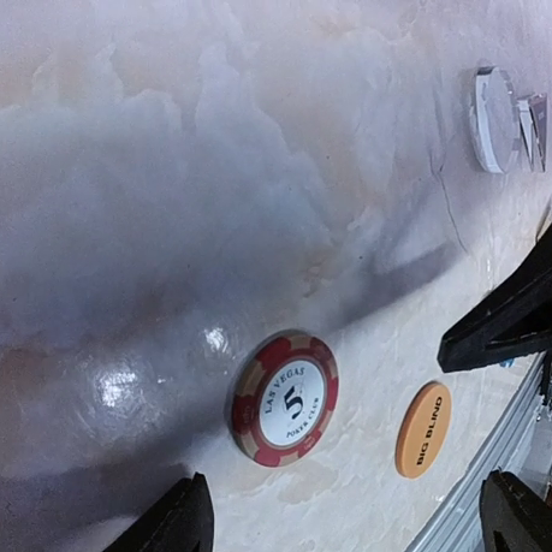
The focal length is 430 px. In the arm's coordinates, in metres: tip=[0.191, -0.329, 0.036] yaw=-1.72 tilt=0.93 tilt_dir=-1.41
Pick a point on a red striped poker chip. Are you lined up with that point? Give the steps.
Red striped poker chip: at (286, 390)
Where the gripper would land if it went straight down: (265, 459)
Gap right in the picture ≈ 0.010 m
Gap up in the picture ≈ 0.019 m
Picture right, in the arm's axes = (cos(yaw), sin(yaw)) = (cos(-1.72), sin(-1.72)) = (-0.149, -0.989)
Picture up, in the arm's axes = (-sin(yaw), cos(yaw)) = (0.989, -0.149)
Move = gap right × picture right + gap up × picture up = 0.010 × (-0.149, -0.989) + 0.019 × (0.989, -0.149) = (0.017, -0.013) m
Target = tip + move = (0.191, -0.329) + (0.017, -0.013) = (0.208, -0.342) m
Distance to move = √(0.017² + (-0.013)²) = 0.021 m
Lined up (within 0.02 m)? 0.021 ≥ 0.02, so no
